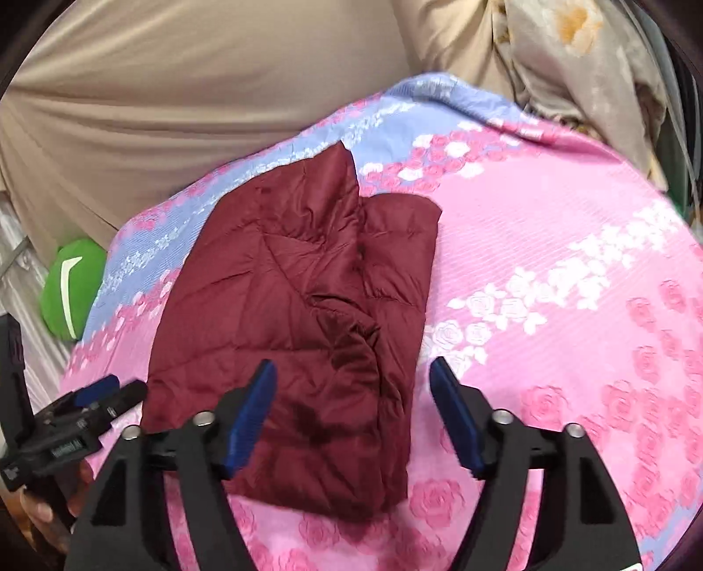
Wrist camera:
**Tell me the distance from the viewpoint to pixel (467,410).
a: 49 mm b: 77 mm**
b

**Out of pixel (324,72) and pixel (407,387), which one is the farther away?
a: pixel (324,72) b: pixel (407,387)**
a

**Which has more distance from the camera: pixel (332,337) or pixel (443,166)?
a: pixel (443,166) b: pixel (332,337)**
a

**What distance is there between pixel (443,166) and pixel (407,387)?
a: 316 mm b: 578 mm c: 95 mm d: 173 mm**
a

